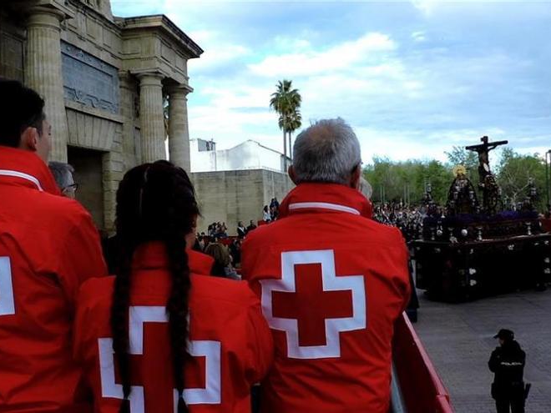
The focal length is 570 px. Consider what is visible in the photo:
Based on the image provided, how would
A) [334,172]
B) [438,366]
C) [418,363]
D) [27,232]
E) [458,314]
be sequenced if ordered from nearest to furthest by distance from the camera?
[27,232]
[334,172]
[418,363]
[438,366]
[458,314]

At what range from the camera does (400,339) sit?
3185 mm

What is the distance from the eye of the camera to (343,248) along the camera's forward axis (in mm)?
2220

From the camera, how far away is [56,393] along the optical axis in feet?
6.62

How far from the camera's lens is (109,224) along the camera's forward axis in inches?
629

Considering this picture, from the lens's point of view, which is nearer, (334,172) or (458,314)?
(334,172)

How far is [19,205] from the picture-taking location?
2.06 metres

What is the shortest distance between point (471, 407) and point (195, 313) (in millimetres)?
6928

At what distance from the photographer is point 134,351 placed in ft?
6.18

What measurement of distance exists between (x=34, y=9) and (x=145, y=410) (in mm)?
11453

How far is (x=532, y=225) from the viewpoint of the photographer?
17801 millimetres

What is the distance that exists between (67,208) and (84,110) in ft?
44.1

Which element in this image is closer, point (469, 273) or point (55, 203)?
point (55, 203)

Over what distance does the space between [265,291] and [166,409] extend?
1.98 ft

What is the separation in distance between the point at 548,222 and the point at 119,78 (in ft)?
64.4

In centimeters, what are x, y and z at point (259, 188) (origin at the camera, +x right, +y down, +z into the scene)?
(-98, -105, 3417)

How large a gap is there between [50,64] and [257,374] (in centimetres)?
1124

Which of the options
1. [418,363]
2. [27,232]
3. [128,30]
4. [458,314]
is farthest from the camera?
[128,30]

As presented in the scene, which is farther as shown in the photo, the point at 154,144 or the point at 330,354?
the point at 154,144

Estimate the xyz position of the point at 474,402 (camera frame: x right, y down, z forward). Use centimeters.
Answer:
(275, 271, 793)

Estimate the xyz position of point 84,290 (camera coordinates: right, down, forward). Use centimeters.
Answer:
(-67, 30, 199)

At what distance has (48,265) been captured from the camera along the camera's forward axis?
2.00 m

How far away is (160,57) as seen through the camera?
1748 cm
